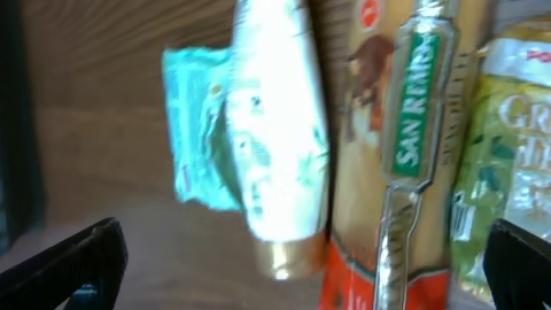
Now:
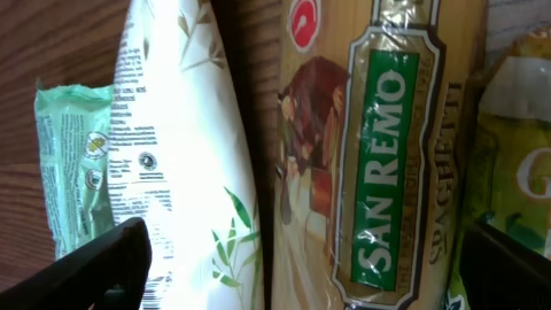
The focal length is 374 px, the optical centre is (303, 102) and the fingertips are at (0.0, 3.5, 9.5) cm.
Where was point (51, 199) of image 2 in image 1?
[174, 130]
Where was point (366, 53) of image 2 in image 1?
[408, 33]
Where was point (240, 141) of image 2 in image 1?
[319, 90]
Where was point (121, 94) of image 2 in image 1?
[238, 56]
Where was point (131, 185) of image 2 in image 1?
[242, 118]
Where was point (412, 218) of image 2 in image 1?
[431, 134]
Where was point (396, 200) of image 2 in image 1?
[423, 122]
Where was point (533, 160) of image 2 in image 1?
[510, 102]
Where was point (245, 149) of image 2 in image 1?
[322, 97]
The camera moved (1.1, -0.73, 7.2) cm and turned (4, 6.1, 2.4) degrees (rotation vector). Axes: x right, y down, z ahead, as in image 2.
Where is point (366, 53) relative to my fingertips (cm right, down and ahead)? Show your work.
In image 1: (408, 33)
Lens distortion: small
Corrected for the turn = (408, 33) rotated by (-4, -6.1, -2.4) degrees = (363, 58)
Parallax in y = 58 − 53 = 5 px, too small to triangulate
Depth by eye ≈ 10.1 cm
Right of the camera = (x − centre x) × depth ÷ focal length = (366 − 303) × 10.1 ÷ 374 = 1.7 cm
Down from the camera = (y − centre y) × depth ÷ focal length = (53 − 102) × 10.1 ÷ 374 = -1.3 cm
Offset = (right, down, depth) − fingertips = (1.7, -1.3, 10.1) − (0.0, 3.5, 9.5) = (1.7, -4.8, 0.6) cm
Is that point where the fingertips would close? no
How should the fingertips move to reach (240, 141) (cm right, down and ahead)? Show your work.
In image 1: (319, 90)
Lens distortion: small
Corrected for the turn = (319, 90) rotated by (-4, -6.1, -2.4) degrees = (279, 116)
Parallax in x = 279 − 240 = 39 px
Pixels from centre = 279 − 303 = -24 px
Depth = (focal length × move right − pixels from centre × move ahead) ÷ parallax = (374 × 1.1 − (-24) × 7.2) ÷ 39 = (411.4 − (-172.8)) ÷ 39 = 584.2 ÷ 39 = 15.0 cm
Right of the camera = (x − centre x) × depth ÷ focal length = (240 − 303) × 15.0 ÷ 374 = -2.5 cm
Down from the camera = (y − centre y) × depth ÷ focal length = (141 − 102) × 15.0 ÷ 374 = 1.6 cm
Offset = (right, down, depth) − fingertips = (-2.5, 1.6, 15.0) − (0.0, 3.5, 9.5) = (-2.5, -1.9, 5.5) cm
Is that point where the fingertips would close? no
